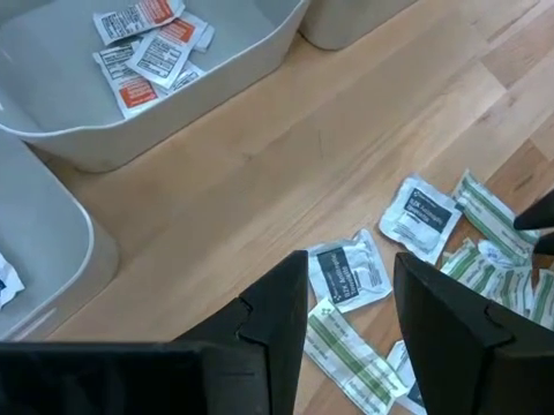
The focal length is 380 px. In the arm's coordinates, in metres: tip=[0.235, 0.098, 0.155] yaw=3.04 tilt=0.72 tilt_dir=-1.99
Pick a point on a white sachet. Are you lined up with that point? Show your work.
White sachet: at (346, 271)
Spot straight below the gripper: (277, 310)
Error right in the picture ≈ 0.048 m
Error up in the picture ≈ 0.027 m
Picture right, in the arm's axes = (cos(yaw), sin(yaw)) = (cos(3.04), sin(3.04)) = (-0.995, 0.101)
Picture up, in the arm's axes = (-sin(yaw), cos(yaw)) = (-0.101, -0.995)
Move = error right × picture right + error up × picture up = 0.048 × (-0.995, 0.101) + 0.027 × (-0.101, -0.995) = (-0.050, -0.022) m
Target = tip + move = (0.235, 0.098) + (-0.050, -0.022) = (0.185, 0.076) m
Distance to move = √((-0.050)² + (-0.022)²) = 0.055 m
Lined up (within 0.02 m)? 0.055 ≥ 0.02, so no
